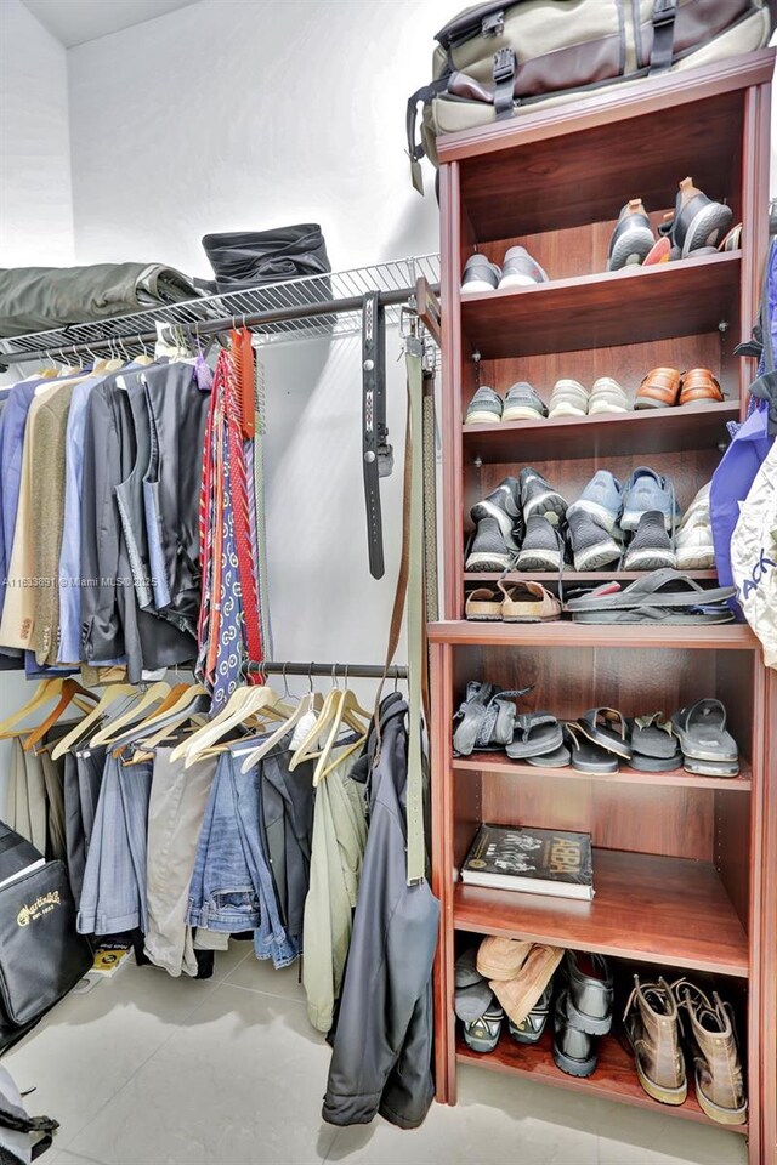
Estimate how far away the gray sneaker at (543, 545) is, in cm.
116.0
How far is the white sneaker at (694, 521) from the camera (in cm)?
106.6
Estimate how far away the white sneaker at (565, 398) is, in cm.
119.6
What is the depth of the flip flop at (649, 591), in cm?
100.8
